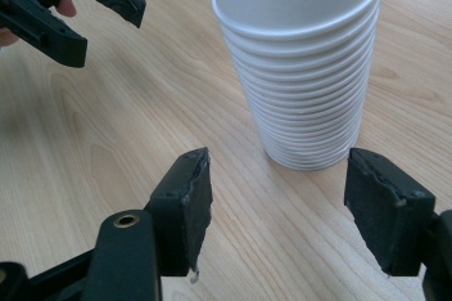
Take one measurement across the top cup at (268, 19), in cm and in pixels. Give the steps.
True span ≈ 5.3 cm
Endpoints: (220, 19), (349, 19)
Span in the image = 349 − 220 = 129 px
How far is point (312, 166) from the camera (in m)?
0.188
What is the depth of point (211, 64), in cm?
27.5
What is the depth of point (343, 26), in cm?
10.7
